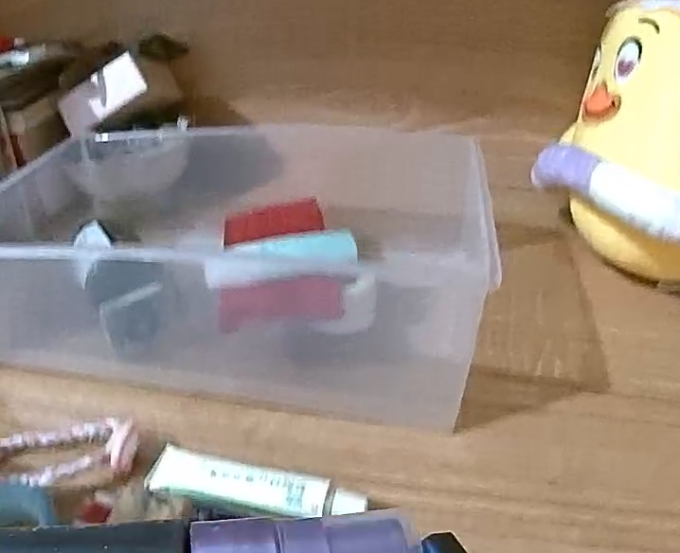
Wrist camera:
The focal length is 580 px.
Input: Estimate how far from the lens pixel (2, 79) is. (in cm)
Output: 33.8
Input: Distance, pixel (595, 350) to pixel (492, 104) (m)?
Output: 0.221
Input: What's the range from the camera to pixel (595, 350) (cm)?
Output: 28.1
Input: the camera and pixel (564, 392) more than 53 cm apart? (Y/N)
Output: N.
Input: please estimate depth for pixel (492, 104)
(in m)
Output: 0.428
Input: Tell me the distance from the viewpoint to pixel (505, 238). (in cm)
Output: 38.5
